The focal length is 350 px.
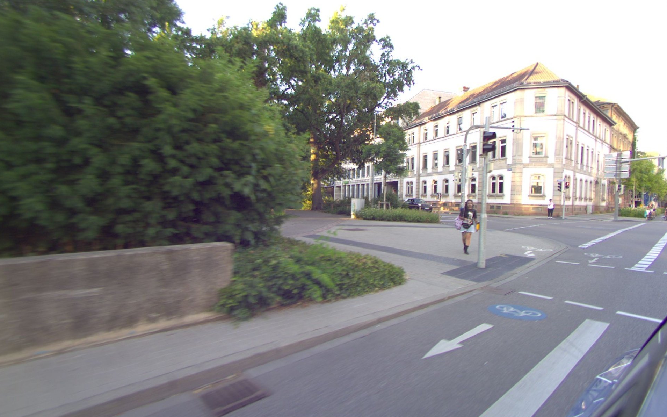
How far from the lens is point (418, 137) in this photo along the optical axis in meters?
51.4

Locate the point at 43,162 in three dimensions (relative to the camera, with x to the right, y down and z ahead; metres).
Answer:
(-3.14, -0.48, 3.70)

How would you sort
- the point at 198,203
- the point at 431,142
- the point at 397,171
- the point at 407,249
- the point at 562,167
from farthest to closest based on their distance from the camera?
the point at 431,142
the point at 562,167
the point at 397,171
the point at 407,249
the point at 198,203

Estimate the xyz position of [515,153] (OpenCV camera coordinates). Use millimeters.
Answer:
(17854, -5122, 34115)

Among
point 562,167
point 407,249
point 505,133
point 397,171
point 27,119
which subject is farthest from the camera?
point 505,133

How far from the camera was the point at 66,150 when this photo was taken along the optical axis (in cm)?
378

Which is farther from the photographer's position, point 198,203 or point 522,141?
point 522,141

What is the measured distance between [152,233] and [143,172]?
2.38 ft

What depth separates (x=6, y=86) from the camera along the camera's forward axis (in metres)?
3.77

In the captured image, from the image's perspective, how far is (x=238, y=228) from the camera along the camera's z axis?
5.56m

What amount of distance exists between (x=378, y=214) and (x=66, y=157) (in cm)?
1886

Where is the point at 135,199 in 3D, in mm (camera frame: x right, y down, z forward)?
(-2479, -106, 4296)

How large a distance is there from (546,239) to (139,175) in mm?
14086

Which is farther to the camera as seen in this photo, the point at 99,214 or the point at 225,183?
the point at 225,183

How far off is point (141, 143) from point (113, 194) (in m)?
0.65

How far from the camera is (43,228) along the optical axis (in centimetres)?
404

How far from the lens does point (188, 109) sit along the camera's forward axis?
443 cm

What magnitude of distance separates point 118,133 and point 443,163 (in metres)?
45.4

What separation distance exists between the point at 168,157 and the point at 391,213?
59.5ft

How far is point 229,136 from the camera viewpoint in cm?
493

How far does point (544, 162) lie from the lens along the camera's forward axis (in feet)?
109

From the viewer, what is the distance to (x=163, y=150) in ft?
13.4

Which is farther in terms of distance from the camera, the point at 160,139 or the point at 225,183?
the point at 225,183
